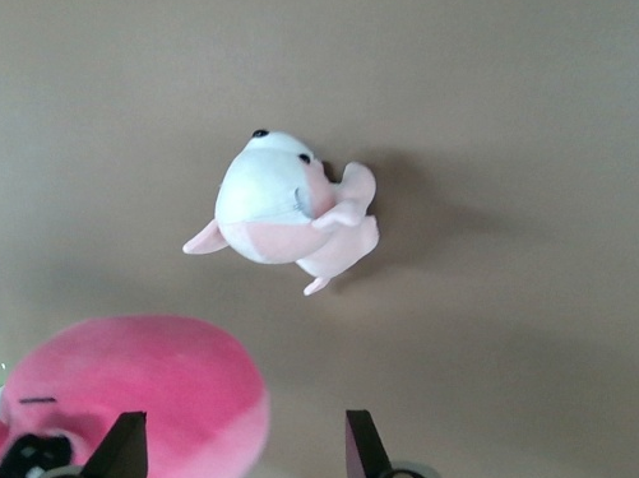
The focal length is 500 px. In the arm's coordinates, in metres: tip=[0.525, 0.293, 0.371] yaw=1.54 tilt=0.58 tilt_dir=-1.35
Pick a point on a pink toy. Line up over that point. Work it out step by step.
Pink toy: at (281, 213)
Going straight down, the gripper lands at: (473, 228)
Gap right in the image ≈ -0.114 m
Gap up in the image ≈ 0.030 m
Image right, in the arm's axes = (cos(yaw), sin(yaw)) = (cos(1.54), sin(1.54)) = (0.031, 1.000)
Image up, in the arm's axes = (-sin(yaw), cos(yaw)) = (-1.000, 0.031)
Move = gap right × image right + gap up × image up = -0.114 × (0.031, 1.000) + 0.030 × (-1.000, 0.031) = (-0.034, -0.113) m
Goal = tip + move = (0.525, 0.293) + (-0.034, -0.113) = (0.491, 0.180) m
Length of the move = √((-0.034)² + (-0.113)²) = 0.118 m
Lined up before moving (within 0.02 m)? 0.118 ≥ 0.02, so no
